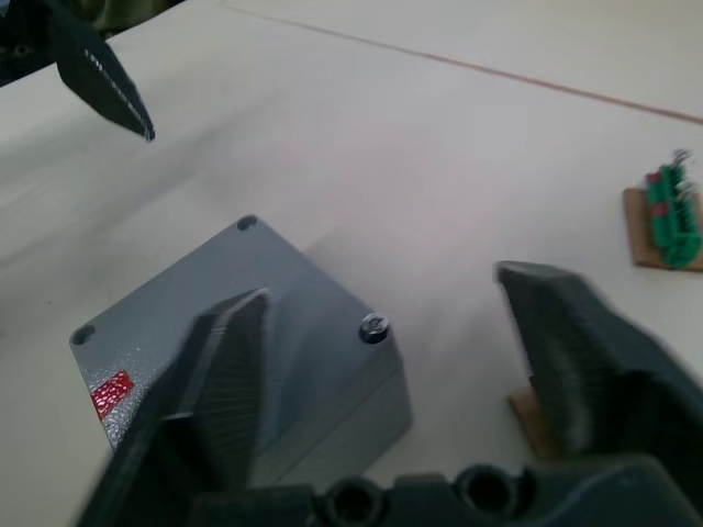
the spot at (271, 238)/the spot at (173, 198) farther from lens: The spot at (173, 198)
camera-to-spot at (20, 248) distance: 239 mm
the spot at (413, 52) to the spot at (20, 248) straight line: 294 mm
